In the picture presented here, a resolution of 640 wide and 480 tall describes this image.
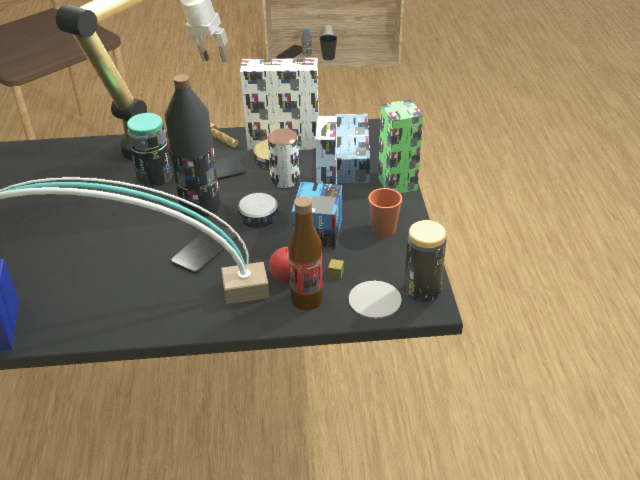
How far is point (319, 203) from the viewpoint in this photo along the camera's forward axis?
1551 millimetres

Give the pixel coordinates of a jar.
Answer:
(149, 149)

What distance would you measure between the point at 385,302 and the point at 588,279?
3.800 ft

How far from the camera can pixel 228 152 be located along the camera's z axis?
73.43 inches

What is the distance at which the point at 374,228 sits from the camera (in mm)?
1605

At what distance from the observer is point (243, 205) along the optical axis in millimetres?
1644

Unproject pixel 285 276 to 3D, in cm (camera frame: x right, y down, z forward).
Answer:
(-6.5, 6.9, 147.5)

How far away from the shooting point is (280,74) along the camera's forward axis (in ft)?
5.707

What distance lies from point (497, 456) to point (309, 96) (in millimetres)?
978

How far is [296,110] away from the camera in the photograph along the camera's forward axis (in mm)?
1798

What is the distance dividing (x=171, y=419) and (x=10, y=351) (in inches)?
27.34

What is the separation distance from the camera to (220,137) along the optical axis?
1.882m

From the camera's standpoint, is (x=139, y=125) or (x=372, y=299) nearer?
(x=372, y=299)

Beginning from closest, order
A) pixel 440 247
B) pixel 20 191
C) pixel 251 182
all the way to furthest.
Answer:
pixel 20 191
pixel 440 247
pixel 251 182

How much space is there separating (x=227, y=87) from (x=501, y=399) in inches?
75.26

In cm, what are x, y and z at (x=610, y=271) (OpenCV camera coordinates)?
(89.8, 9.7, 240.5)

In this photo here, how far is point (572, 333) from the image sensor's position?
2208mm

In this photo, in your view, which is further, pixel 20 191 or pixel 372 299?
pixel 372 299
